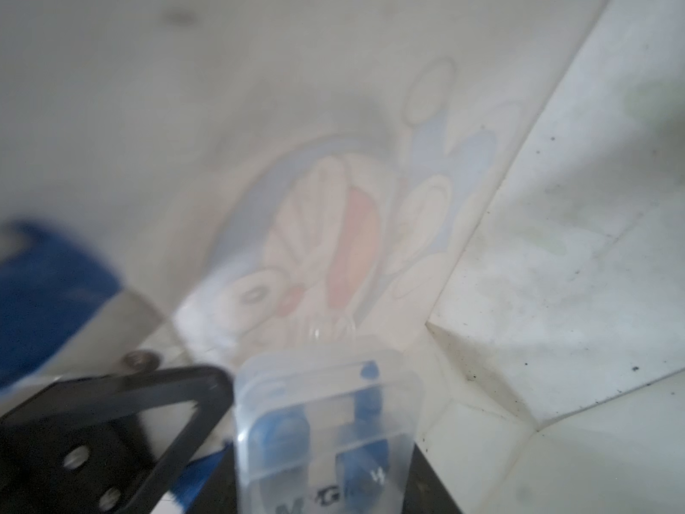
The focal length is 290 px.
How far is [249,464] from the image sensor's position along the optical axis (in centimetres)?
7.3

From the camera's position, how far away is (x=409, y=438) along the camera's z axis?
0.079 meters

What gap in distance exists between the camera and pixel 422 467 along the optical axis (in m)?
0.072

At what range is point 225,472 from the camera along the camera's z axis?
0.067 meters

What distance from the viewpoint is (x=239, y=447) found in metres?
0.076

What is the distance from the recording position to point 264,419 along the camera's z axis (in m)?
0.073
